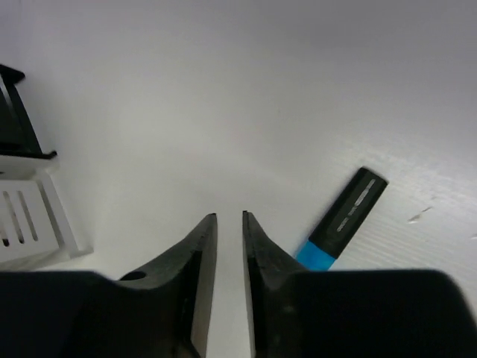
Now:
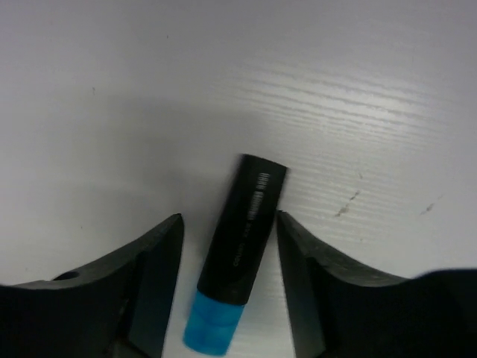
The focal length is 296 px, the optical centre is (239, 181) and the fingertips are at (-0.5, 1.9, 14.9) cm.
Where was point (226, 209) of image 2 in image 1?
[341, 196]
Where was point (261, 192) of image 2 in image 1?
[368, 190]
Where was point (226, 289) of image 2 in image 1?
[328, 243]
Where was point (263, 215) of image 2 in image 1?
[365, 206]
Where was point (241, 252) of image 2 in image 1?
[344, 223]
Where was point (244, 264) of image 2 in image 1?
[344, 230]
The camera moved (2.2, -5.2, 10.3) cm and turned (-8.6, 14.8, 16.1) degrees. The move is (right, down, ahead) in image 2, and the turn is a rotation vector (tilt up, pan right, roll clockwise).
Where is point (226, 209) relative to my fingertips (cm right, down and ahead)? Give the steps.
Same point in image 1: (341, 196)
Lens distortion: small
Corrected for the turn = (341, 196) rotated by (8.6, -14.8, -16.1) degrees = (256, 135)
Shift in y = 135 - 209 = -74 px
Pixels from centre = 135 - 181 = -46 px
Depth = (focal length · move down - pixels from centre · move ahead) / shift = (296 · (-5.2) - (-46) · 10.3) / (-74) = (-1539.2 - (-473.8)) / (-74) = -1065.4 / (-74) = 14.4 cm
Right of the camera = (x - centre x) · depth / focal length = (226 - 239) · 14.4 / 296 = -0.6 cm
Down from the camera = (y - centre y) · depth / focal length = (209 - 181) · 14.4 / 296 = 1.4 cm
Offset = (right, down, depth) - fingertips = (-0.6, 1.4, 14.4) - (-0.5, 1.9, 14.9) = (-0.1, -0.5, -0.5) cm
Between the fingers? yes
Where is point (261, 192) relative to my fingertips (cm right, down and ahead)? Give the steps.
Same point in image 1: (368, 190)
Lens distortion: small
Corrected for the turn = (368, 190) rotated by (8.6, -14.8, -16.1) degrees = (278, 123)
Shift in y = 123 - 192 = -69 px
Pixels from centre = 123 - 181 = -58 px
Depth = (focal length · move down - pixels from centre · move ahead) / shift = (296 · (-5.2) - (-58) · 10.3) / (-69) = (-1539.2 - (-597.4)) / (-69) = -941.8 / (-69) = 13.6 cm
Right of the camera = (x - centre x) · depth / focal length = (261 - 239) · 13.6 / 296 = 1.0 cm
Down from the camera = (y - centre y) · depth / focal length = (192 - 181) · 13.6 / 296 = 0.5 cm
Offset = (right, down, depth) - fingertips = (1.0, 0.5, 13.6) - (-0.5, 1.9, 14.9) = (1.5, -1.4, -1.3) cm
Between the fingers? no
